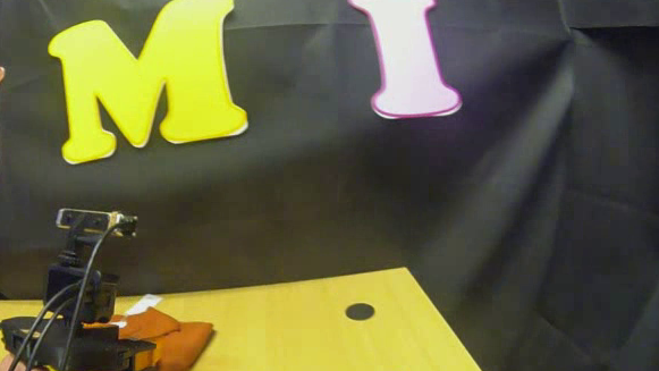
Distance from the point at x=455, y=315 to the point at x=234, y=330?
a) 53.5 centimeters b) 26.1 centimeters
Answer: a) 53.5 centimeters
am i right that the point at x=234, y=330 is further from camera than the point at x=455, y=315
a) Yes b) No
Answer: b) No
what depth is the point at x=504, y=44 at
a) 63.5 centimeters b) 111.8 centimeters
Answer: a) 63.5 centimeters
Tell me the distance between the point at x=449, y=289 and the point at x=545, y=109.
a) 51.2 centimeters b) 27.3 centimeters
Answer: a) 51.2 centimeters
Depth estimate for the point at x=236, y=212, please.
a) 134.3 centimeters b) 93.6 centimeters c) 65.3 centimeters
Answer: c) 65.3 centimeters
From the camera, how far is the point at x=18, y=93?
a) 51.1 centimeters b) 10.7 centimeters c) 4.9 centimeters d) 23.3 centimeters
Answer: a) 51.1 centimeters
Which is closest to the camera between the point at x=545, y=109 and the point at x=449, y=289?
a) the point at x=449, y=289 b) the point at x=545, y=109
Answer: b) the point at x=545, y=109
